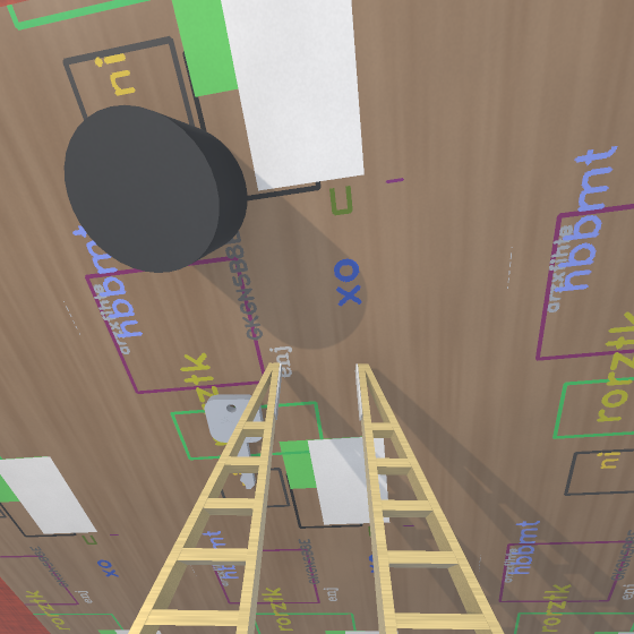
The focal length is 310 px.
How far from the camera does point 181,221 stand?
7.5 cm

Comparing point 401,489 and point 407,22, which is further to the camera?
point 401,489

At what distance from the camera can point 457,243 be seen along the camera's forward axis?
9.8 cm

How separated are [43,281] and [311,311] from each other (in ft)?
0.313

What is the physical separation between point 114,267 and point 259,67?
77 millimetres

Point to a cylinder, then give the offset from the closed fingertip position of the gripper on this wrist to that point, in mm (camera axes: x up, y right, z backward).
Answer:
(153, 188), offset (48, -38, 43)

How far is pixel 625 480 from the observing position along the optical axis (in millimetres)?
132

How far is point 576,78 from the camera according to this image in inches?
3.15

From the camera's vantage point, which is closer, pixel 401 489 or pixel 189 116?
pixel 189 116

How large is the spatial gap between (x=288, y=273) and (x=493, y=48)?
0.080 metres

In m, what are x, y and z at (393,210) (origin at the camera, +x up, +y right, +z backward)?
(0.032, 0.023, -0.095)

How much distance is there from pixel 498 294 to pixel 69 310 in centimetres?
15.1

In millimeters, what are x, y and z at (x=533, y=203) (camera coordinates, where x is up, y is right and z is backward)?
(33, 63, -92)

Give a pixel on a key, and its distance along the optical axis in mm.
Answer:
[226, 421], 128 mm

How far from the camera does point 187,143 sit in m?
0.068

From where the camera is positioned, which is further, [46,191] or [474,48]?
[46,191]

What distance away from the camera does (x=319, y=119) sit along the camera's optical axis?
0.285ft

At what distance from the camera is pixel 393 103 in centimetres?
8.4

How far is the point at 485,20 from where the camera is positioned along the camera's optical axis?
77 millimetres
